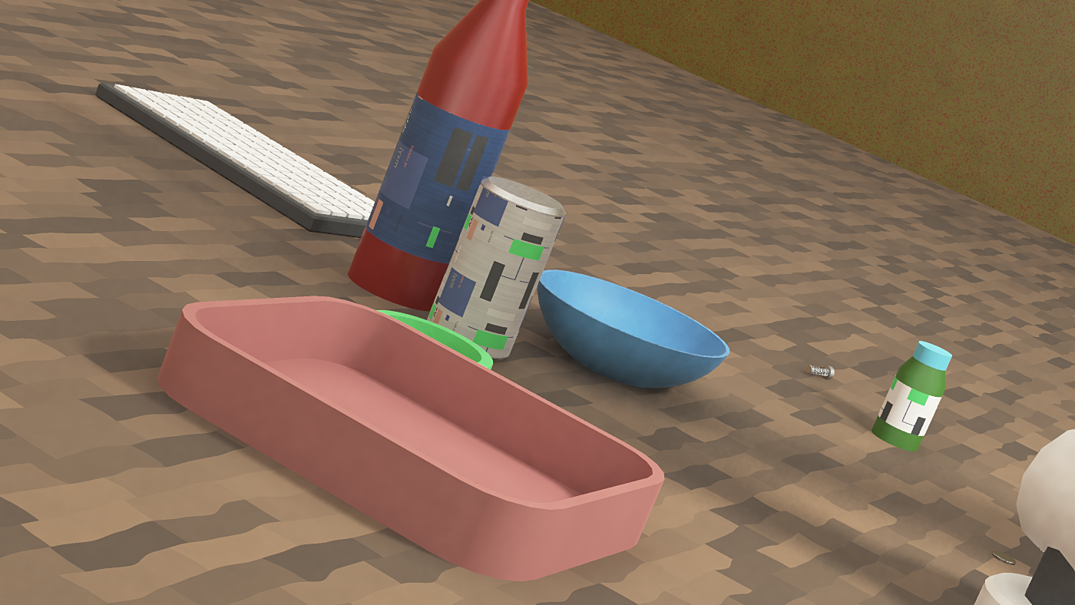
Estimate, in the real 3D scene, the distance from the bottle seen at (x=913, y=398) to pixel (x=195, y=221). Use m. Roughly is fine.

0.6 meters

Order the tray seen at (x=421, y=414) and the coin seen at (x=1003, y=557) by distance to the camera: which is closest?

The tray

What's the camera's distance to the bolt seen at (x=821, y=371)? Use m. Roughly is fine.

1.9 meters

Which is nearer to the camera, would you say: pixel (x=859, y=157) or pixel (x=458, y=99)?

Pixel (x=458, y=99)

How much distance separates the camera from the bottle seen at (x=913, y=398)? Use m. Roughly is fine.

1.8 meters

camera to pixel (x=1021, y=55) distance pls
Use m. Roughly is fine.

3.9 meters

If I'm looking through this camera, how far away is pixel (x=4, y=49)? Use m. Roughly is fine.

1.9 meters

What's the range from the camera to pixel (x=195, y=221)? Use m. Roughly is fine.

1.6 meters

